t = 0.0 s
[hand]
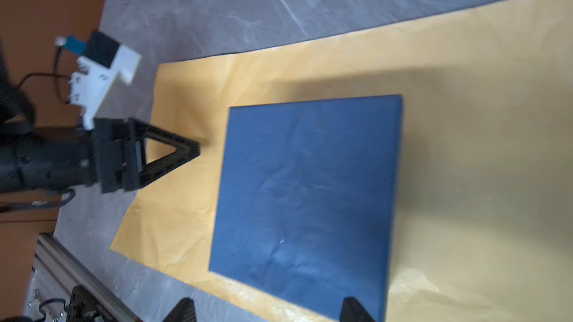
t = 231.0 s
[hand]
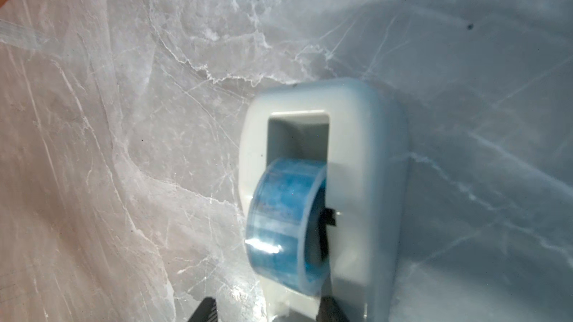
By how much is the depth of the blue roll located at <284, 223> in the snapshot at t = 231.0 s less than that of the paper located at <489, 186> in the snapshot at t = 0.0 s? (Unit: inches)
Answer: 4.0 inches
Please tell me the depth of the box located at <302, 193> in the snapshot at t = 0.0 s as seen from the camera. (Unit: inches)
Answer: 6.8 inches
